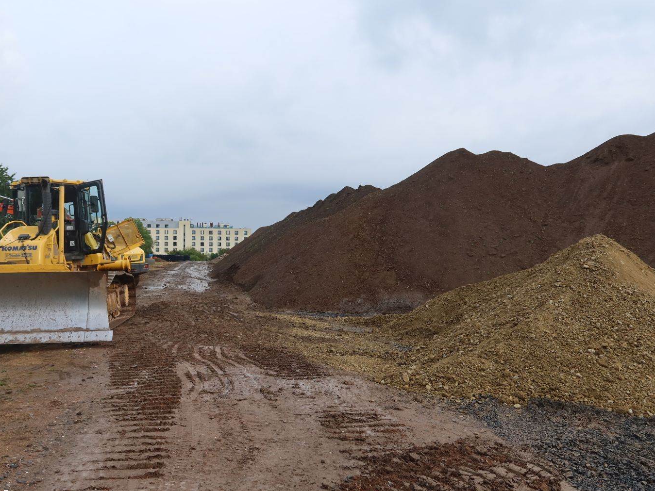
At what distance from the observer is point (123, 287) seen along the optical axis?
10860mm

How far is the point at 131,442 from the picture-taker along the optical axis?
13.5ft

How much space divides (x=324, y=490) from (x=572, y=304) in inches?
230

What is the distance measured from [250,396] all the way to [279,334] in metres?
4.87

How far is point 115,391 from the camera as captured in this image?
5.60 metres

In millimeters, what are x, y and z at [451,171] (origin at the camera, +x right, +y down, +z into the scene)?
(5939, -3543, 24215)

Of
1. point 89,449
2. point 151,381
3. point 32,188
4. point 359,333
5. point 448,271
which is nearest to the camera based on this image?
point 89,449

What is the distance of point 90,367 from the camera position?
664 centimetres

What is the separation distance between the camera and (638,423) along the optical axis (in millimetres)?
5535

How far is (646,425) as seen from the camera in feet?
18.0

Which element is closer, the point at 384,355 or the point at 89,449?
the point at 89,449

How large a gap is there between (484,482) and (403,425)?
131 cm

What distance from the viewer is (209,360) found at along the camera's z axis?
7529 mm

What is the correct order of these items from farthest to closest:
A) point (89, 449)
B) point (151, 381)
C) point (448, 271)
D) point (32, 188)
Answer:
1. point (448, 271)
2. point (32, 188)
3. point (151, 381)
4. point (89, 449)

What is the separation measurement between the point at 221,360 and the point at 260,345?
1.63 meters

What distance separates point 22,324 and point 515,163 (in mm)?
23508

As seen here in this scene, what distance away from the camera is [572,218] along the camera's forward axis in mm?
21706

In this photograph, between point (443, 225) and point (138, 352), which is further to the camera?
point (443, 225)

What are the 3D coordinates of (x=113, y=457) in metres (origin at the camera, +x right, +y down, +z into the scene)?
(-1.70, 1.69, 3.80)

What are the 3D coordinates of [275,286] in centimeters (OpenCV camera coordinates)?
(-205, 160, 1898)

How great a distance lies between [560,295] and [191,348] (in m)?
6.19

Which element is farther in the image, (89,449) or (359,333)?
(359,333)

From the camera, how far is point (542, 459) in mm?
4436
